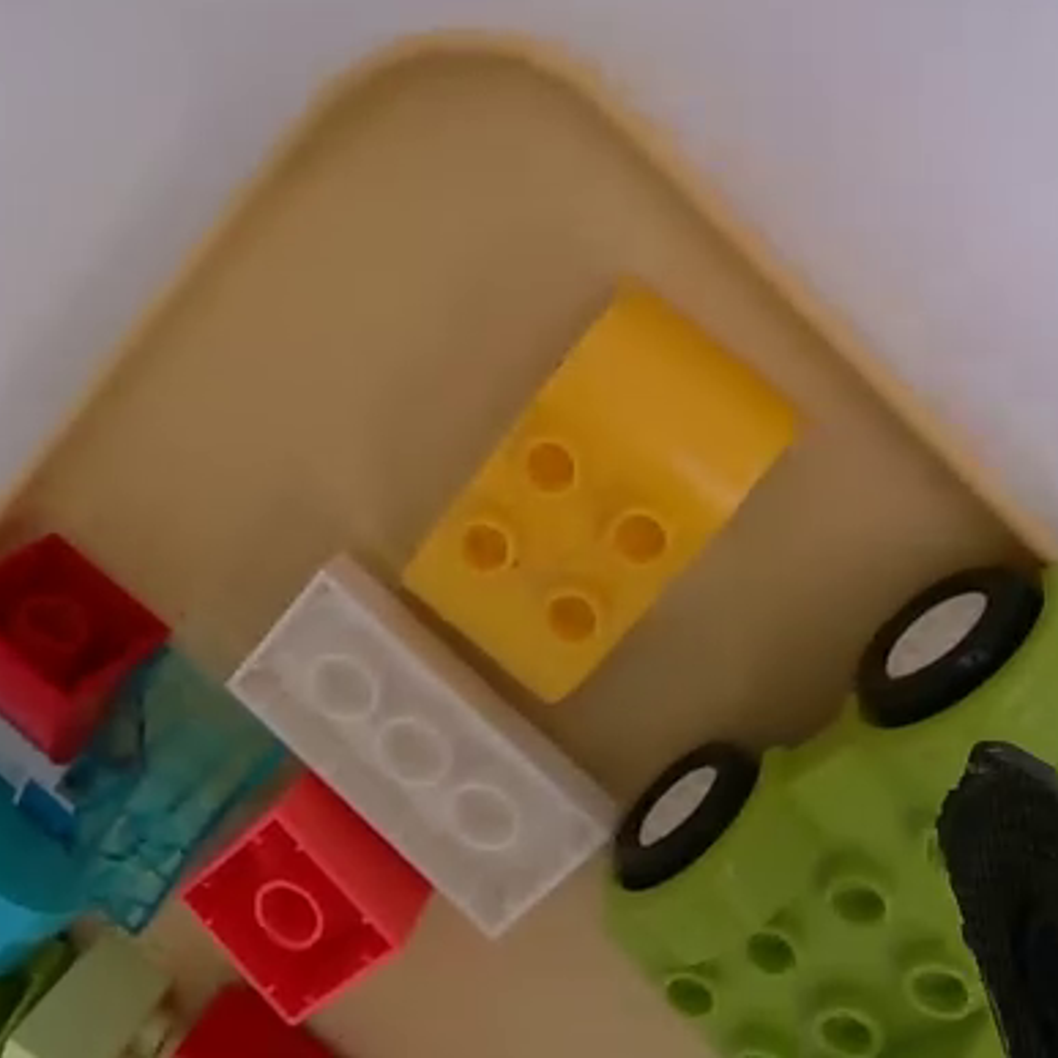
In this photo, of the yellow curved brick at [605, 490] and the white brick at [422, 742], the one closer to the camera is the yellow curved brick.
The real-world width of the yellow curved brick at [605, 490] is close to 1.2 inches.
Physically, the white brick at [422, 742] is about 2.5 inches in length.
